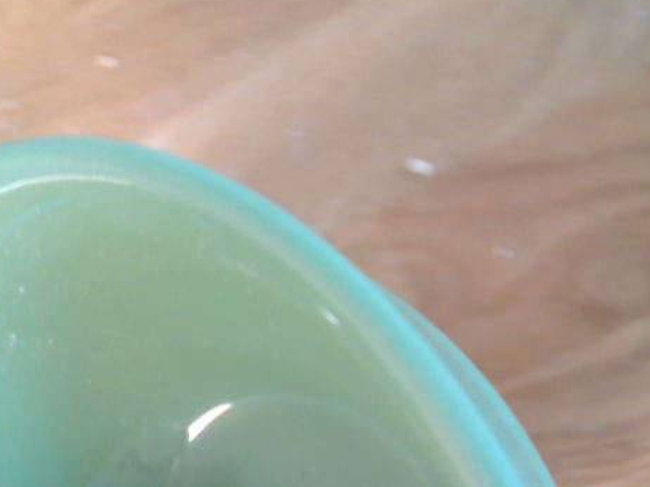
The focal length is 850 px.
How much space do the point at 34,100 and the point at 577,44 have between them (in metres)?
0.163

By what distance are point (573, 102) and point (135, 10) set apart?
0.129m

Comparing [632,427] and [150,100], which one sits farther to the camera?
[150,100]

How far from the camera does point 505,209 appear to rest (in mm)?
188

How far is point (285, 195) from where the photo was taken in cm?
21.6

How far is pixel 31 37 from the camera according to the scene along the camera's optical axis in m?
0.265

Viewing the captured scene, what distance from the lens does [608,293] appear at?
0.578 feet

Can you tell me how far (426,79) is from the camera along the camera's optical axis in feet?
0.655

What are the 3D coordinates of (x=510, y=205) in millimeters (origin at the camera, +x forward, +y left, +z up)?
(187, -41, 9)

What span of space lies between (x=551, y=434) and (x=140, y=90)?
144mm

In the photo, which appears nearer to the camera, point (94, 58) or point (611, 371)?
point (611, 371)

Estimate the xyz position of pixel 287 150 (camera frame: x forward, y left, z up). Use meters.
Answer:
(0.217, 0.009, 0.024)

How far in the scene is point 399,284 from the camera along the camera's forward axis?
19.9 centimetres

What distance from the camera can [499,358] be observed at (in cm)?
18.6

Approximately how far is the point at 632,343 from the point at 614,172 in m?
0.035

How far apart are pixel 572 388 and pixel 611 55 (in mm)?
70

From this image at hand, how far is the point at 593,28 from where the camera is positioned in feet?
0.596

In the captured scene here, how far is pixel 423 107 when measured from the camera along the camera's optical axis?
0.653 ft

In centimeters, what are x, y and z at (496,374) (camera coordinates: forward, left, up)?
(18.6, -3.8, -2.9)

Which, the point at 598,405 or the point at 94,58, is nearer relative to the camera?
the point at 598,405
